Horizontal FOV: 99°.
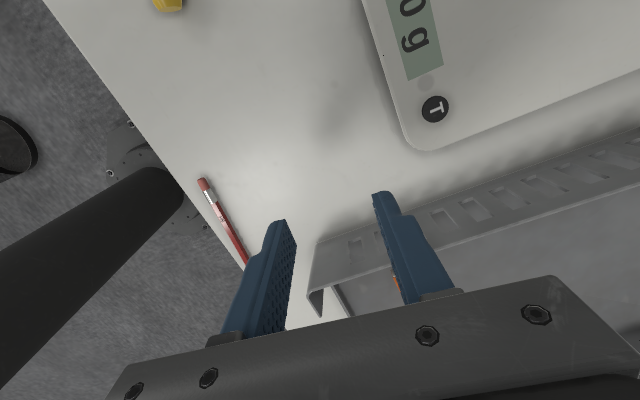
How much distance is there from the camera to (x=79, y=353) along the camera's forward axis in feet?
4.97

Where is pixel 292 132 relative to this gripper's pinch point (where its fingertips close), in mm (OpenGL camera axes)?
(-29, 65, -63)

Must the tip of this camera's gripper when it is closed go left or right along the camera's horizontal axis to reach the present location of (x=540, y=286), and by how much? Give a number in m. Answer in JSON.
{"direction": "right", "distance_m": 0.039}

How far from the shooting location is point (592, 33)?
0.17 m

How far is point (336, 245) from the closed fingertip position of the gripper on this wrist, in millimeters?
94

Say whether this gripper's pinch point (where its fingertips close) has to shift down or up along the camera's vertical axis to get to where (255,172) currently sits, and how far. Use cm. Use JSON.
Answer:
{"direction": "up", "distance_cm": 3.5}

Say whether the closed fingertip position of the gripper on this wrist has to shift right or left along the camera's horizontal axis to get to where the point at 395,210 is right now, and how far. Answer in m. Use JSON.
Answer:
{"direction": "right", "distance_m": 0.028}

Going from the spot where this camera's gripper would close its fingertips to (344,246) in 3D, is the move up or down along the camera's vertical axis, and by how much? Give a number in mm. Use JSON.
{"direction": "down", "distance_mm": 29}

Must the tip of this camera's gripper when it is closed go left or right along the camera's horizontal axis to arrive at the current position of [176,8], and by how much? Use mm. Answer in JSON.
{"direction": "left", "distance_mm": 98}

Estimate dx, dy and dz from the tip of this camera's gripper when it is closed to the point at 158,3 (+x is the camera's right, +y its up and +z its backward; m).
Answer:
(-0.105, 0.132, -0.012)

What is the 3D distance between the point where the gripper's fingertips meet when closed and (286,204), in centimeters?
10.0

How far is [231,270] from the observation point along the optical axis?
1230 millimetres

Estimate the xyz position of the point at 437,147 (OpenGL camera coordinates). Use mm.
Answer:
(87, 39, -202)

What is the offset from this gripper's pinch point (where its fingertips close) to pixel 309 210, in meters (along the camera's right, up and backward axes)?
(-0.016, 0.002, -0.095)

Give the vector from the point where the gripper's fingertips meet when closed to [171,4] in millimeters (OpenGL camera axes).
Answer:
(-98, 132, -14)

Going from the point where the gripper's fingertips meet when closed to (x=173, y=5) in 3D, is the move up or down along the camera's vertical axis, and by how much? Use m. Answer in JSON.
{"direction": "up", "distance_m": 0.132}

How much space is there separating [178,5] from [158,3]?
0.036ft

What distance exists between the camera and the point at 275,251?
0.415ft
